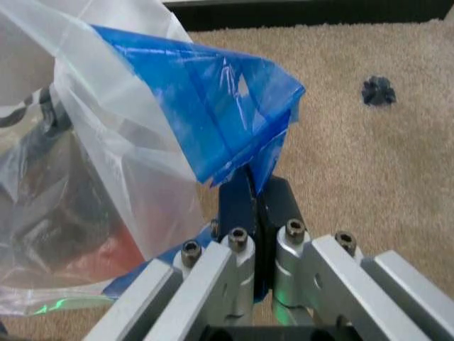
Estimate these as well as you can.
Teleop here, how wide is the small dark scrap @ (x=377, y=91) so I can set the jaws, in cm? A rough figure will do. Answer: Something like 6 cm.
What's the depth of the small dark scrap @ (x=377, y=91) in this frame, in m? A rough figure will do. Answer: It's 0.42 m away.
